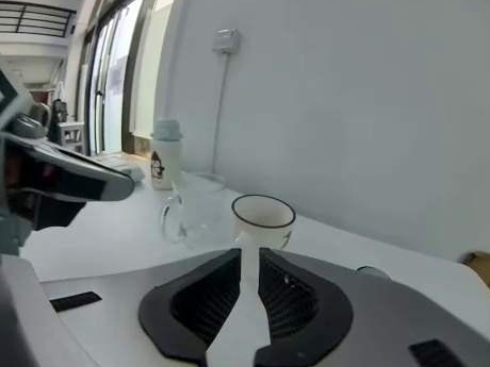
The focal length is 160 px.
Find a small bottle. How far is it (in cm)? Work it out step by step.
Location: (166, 144)
Edges: (151, 153), (180, 153)
Apparent size = 180 − 151 = 29 px
True size ≈ 7.2 cm
Distance from the camera = focal length × true size ÷ apparent size = 160 × 7.2 ÷ 29 = 39.7 cm
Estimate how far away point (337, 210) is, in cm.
43.8
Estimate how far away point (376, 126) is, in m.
0.354
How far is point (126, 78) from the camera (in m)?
1.233
